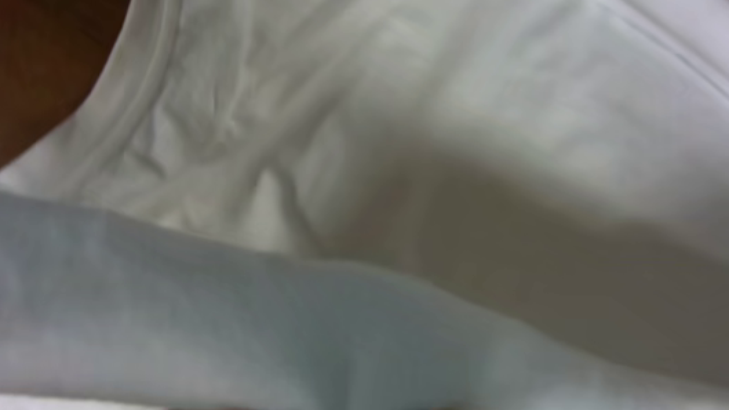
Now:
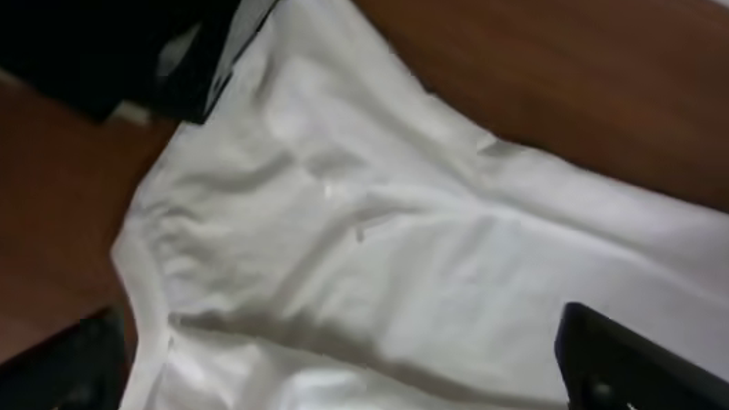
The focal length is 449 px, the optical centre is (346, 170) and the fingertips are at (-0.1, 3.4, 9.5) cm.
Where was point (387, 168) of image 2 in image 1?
out of view
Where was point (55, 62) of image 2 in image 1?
out of view
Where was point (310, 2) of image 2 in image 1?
out of view
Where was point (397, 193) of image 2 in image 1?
out of view
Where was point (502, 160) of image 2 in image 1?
out of view
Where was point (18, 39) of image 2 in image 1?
out of view
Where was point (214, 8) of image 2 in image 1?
out of view
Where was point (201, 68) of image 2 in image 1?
out of view
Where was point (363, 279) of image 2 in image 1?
[420, 26]
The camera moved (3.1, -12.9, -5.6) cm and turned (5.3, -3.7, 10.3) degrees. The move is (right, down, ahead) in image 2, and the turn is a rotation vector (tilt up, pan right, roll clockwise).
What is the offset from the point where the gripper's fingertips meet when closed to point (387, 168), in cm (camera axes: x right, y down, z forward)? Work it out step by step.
Same point in image 1: out of view, so can't triangulate
Depth ≈ 30.4 cm
Right of the camera = (x - centre x) × depth / focal length = (387 - 346) × 30.4 / 449 = 2.8 cm
Down from the camera = (y - centre y) × depth / focal length = (168 - 170) × 30.4 / 449 = -0.1 cm
From the fingertips = (right, down, depth) - fingertips = (2.8, -0.1, 30.4) - (-0.1, 3.4, 9.5) = (2.9, -3.5, 20.9) cm
Between the fingers? no
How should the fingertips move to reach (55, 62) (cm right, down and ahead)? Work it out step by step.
Same point in image 1: out of view, so can't triangulate
Depth ≈ 25.5 cm
Right of the camera ≈ -16.7 cm
Down from the camera ≈ -6.2 cm
From the fingertips = (right, down, depth) - fingertips = (-16.7, -6.2, 25.5) - (-0.1, 3.4, 9.5) = (-16.6, -9.6, 16.0) cm
Between the fingers? no
